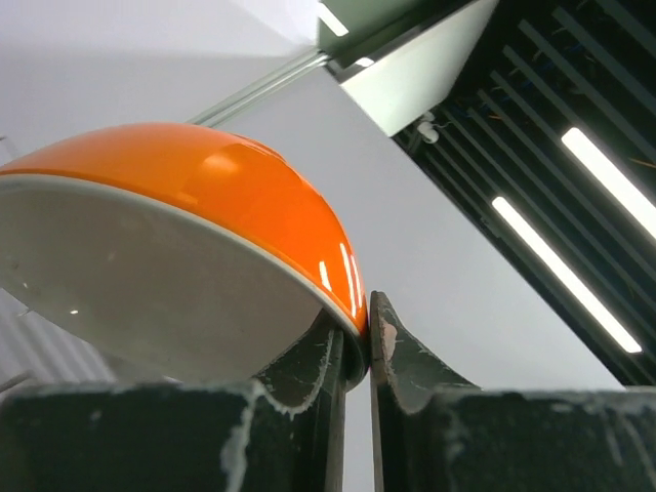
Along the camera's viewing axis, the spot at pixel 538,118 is 81.0 in out.
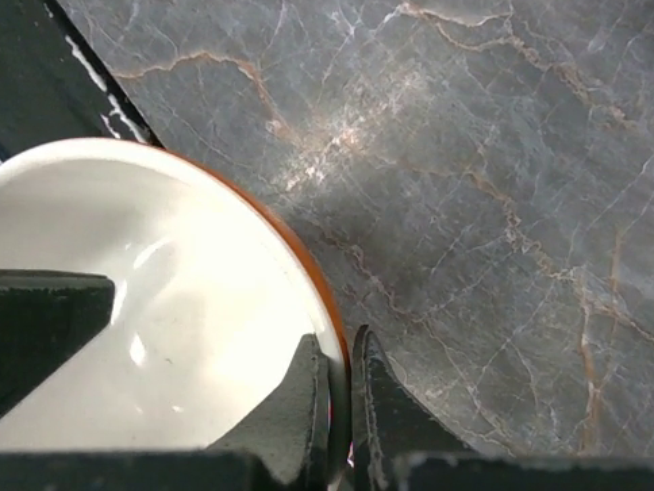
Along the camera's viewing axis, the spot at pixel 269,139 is 9.3 in out.
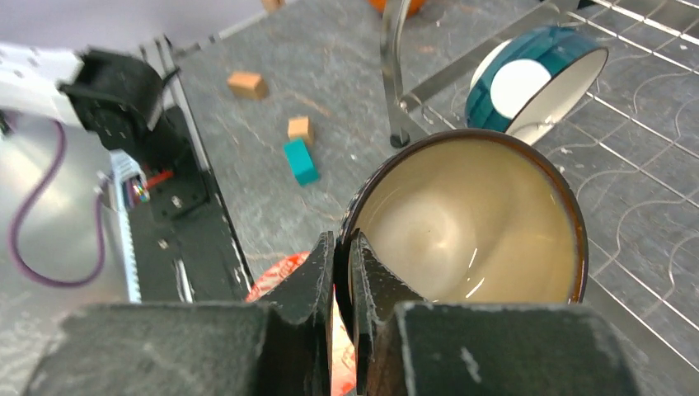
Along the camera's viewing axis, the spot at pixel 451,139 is 5.6 in out.
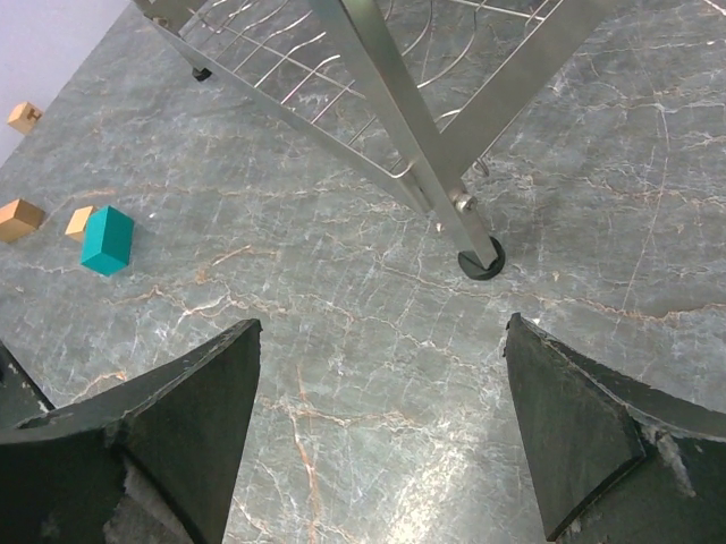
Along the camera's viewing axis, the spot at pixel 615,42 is 10.8 in out.
